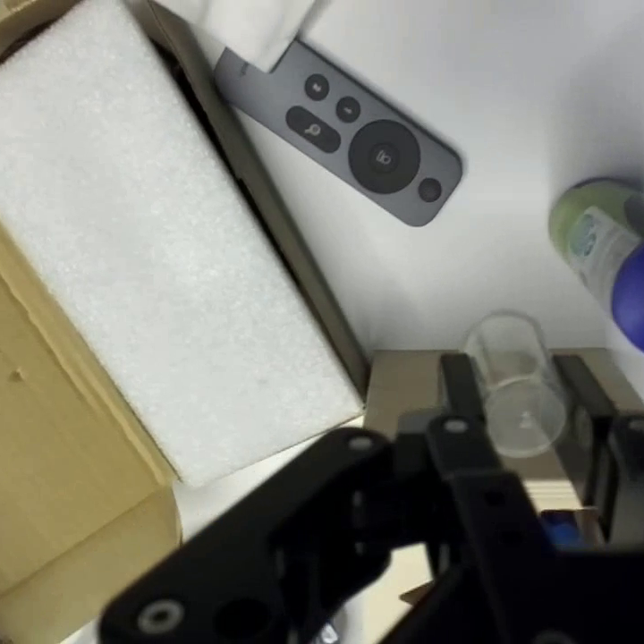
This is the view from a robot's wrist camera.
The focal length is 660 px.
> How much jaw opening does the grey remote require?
45 millimetres
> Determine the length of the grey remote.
115 millimetres
